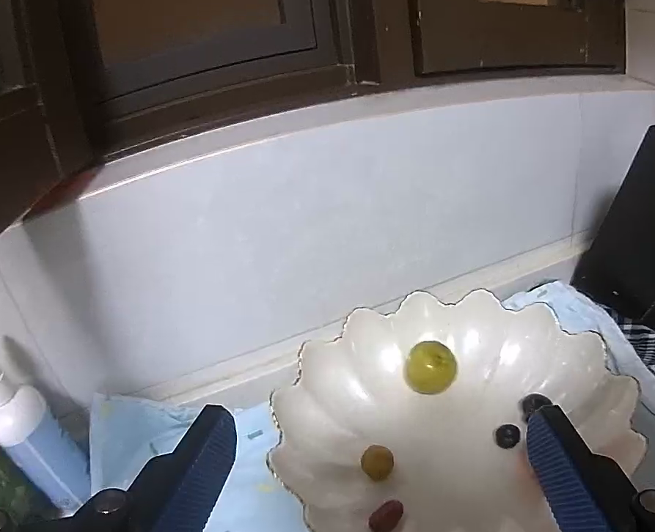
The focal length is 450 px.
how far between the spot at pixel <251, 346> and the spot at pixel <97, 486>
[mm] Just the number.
203
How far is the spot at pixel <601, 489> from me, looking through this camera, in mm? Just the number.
68
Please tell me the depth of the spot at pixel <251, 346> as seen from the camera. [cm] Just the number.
41.4
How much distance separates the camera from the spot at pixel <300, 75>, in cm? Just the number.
45.5
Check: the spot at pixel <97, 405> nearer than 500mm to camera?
yes
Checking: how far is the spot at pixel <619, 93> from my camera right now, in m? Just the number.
0.438
